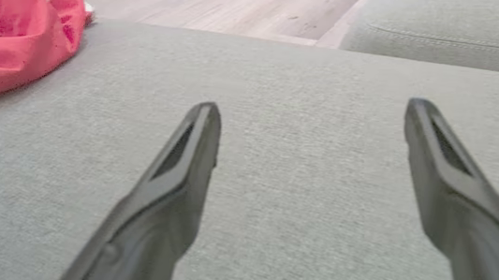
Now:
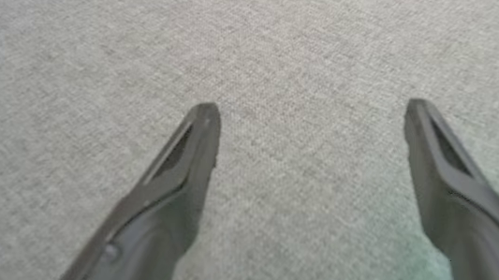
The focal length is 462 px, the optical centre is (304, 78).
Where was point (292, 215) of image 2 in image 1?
[291, 210]
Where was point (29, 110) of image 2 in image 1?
hidden
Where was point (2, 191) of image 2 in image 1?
hidden
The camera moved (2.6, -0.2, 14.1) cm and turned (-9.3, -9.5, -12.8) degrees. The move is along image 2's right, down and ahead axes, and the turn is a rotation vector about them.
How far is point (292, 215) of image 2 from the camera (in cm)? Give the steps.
Match in image 1: (291, 210)
Lens distortion: small
With the camera's turn undone = (291, 210) rotated by (9.3, 9.5, 12.8) degrees = (347, 135)
Disparity in y = 135 - 215 = -80 px
Pixels from centre = 135 - 78 = 57 px
Depth = (focal length * move down - pixels from centre * move ahead) / disparity = (462 * (-0.2) - 57 * 14.1) / (-80) = (-92.4 - 803.7) / (-80) = -896.1 / (-80) = 11.2 cm
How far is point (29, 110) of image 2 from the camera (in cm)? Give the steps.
Match in image 1: hidden, so can't triangulate
Estimated depth: about 13.3 cm
